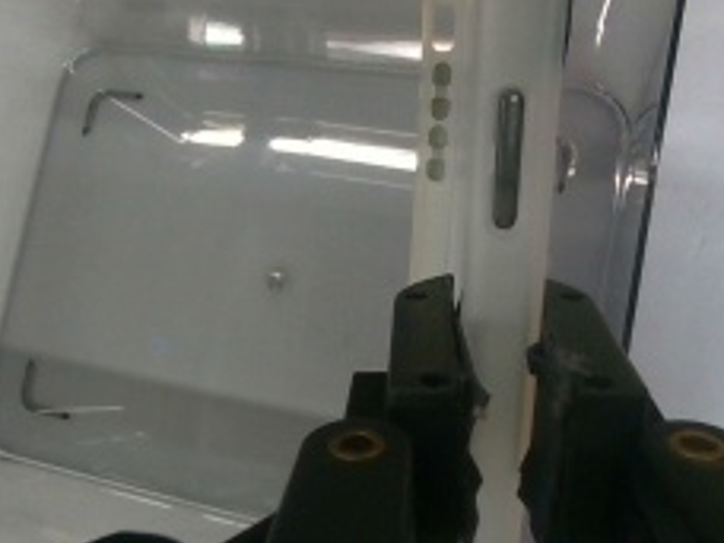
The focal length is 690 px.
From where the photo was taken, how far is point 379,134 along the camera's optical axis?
0.816ft

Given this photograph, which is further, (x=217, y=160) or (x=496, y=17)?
(x=217, y=160)

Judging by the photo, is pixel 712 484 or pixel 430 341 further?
pixel 430 341

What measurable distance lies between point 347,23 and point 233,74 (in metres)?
0.048

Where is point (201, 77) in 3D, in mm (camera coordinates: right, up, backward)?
(-61, 74, -273)

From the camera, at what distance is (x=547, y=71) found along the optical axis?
0.258 ft

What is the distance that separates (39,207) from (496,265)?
24.7 cm

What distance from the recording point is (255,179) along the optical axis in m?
0.260

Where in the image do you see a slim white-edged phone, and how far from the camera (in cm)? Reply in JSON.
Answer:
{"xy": [493, 160], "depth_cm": 8.2}

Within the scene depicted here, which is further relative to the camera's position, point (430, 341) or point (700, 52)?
point (700, 52)

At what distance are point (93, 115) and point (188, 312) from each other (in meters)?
0.091

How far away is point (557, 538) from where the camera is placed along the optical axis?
0.077m

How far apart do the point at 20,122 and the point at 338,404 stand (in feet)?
0.543

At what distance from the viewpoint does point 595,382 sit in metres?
0.076

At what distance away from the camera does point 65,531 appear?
0.259m

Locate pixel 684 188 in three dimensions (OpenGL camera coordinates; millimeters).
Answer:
(104, 27, -216)

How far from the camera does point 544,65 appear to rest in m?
0.078

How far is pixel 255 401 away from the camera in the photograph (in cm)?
24.6
